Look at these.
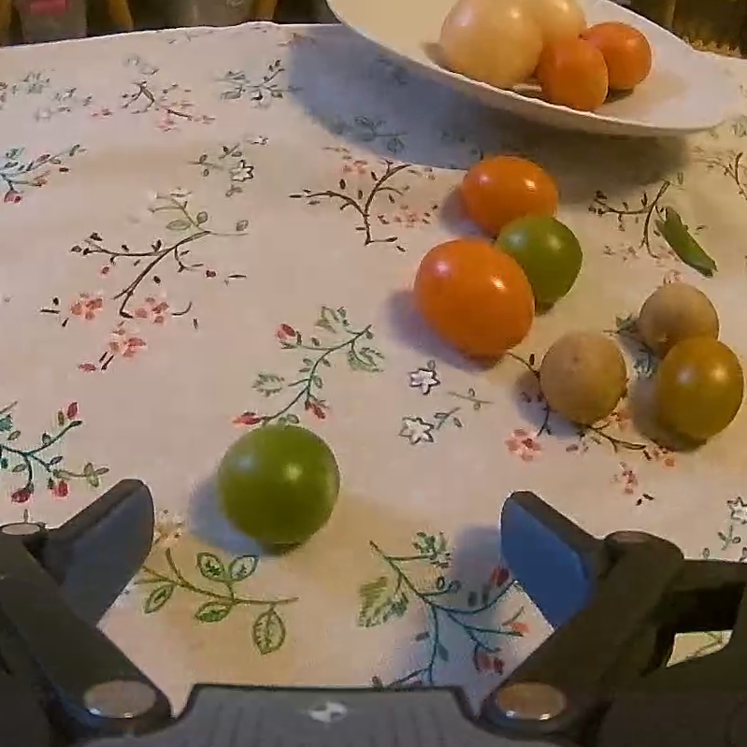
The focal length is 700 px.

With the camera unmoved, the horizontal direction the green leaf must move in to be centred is left.
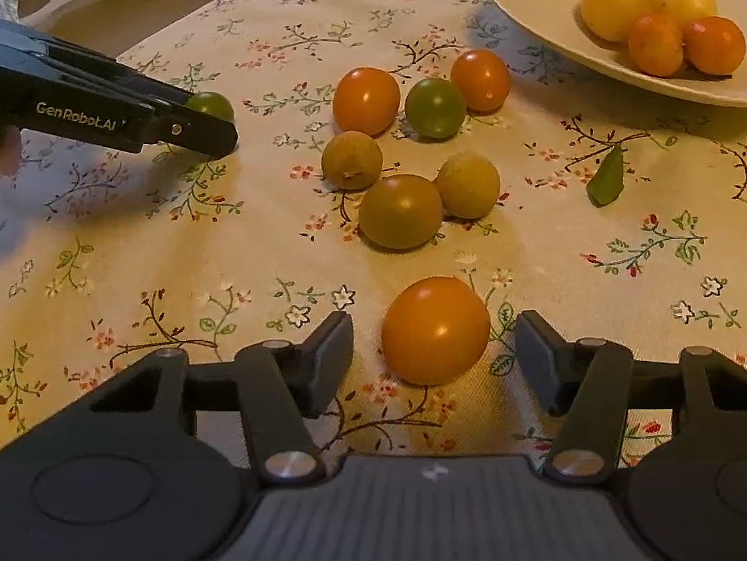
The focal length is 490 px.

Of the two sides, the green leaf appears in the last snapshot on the right.
